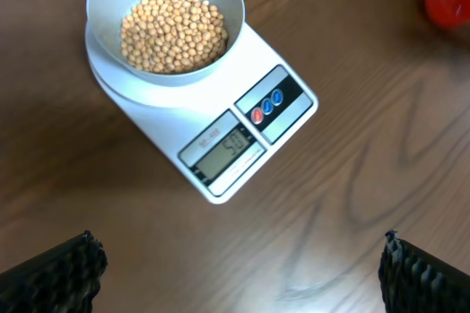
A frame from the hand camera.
Check: the display lies to the left of the end effector? (Y/N) Y
Is the gripper pointing at the white digital scale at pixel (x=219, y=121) tightly enough, meaning within 2.1 cm? (Y/N) N
